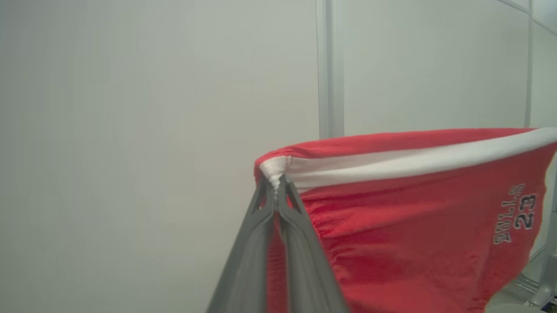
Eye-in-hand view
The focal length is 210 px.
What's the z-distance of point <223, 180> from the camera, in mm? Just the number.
437

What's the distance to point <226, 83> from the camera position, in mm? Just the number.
419

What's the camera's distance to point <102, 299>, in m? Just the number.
0.361

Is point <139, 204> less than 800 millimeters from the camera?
Yes.

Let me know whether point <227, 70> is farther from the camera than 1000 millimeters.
No.

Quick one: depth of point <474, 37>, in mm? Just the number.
707

